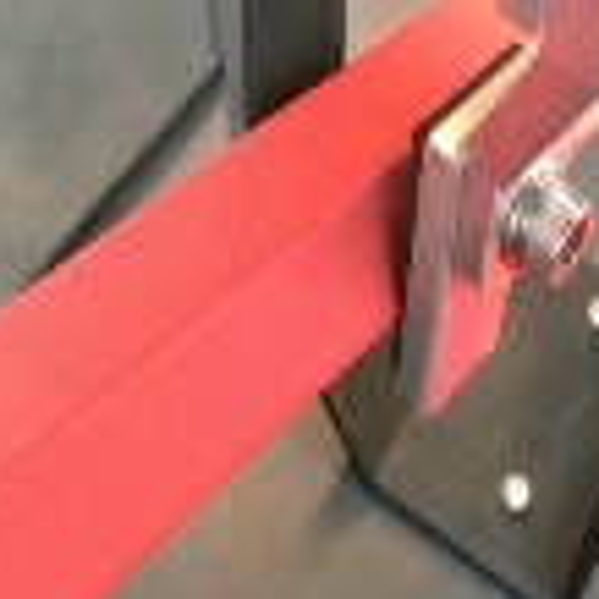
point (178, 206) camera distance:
13 centimeters
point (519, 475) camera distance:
30 centimeters
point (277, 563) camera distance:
29 centimeters
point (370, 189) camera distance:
13 centimeters
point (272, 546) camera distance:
30 centimeters
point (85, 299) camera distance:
11 centimeters
